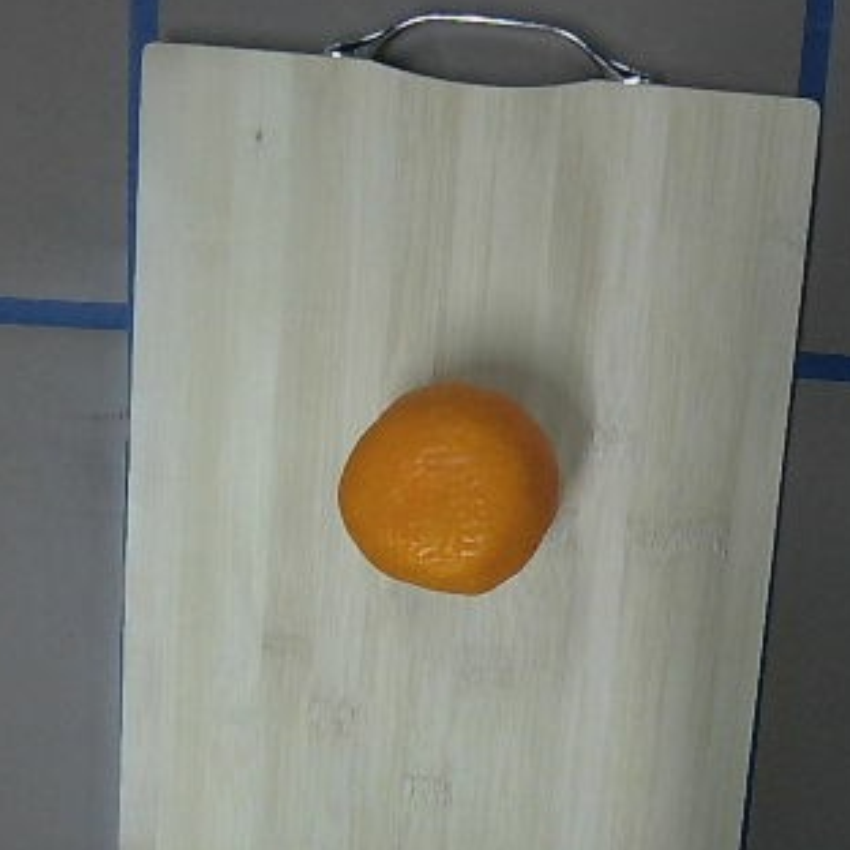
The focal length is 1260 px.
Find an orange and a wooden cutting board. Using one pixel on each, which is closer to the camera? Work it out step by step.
Orange: pixel (453, 475), depth ≈ 39.9 cm
Wooden cutting board: pixel (508, 769), depth ≈ 48.5 cm
Depths: 39.9 < 48.5
Closer: orange
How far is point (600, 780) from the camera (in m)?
0.485
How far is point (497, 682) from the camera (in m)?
0.480
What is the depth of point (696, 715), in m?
0.481
